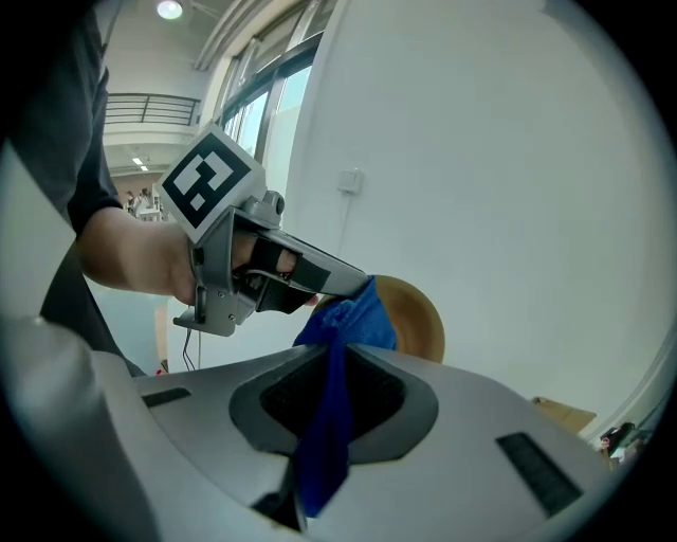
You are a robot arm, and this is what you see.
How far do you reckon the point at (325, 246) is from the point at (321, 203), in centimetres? Around 18.8 centimetres, point to point.
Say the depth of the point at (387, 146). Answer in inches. It's about 18.2 inches away.
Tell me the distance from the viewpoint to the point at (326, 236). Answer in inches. Roughly 27.3 inches from the viewpoint.
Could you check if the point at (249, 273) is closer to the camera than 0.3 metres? yes
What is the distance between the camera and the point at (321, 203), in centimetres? That's 67.0 centimetres.
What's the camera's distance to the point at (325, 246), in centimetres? Its depth is about 70.7 centimetres.
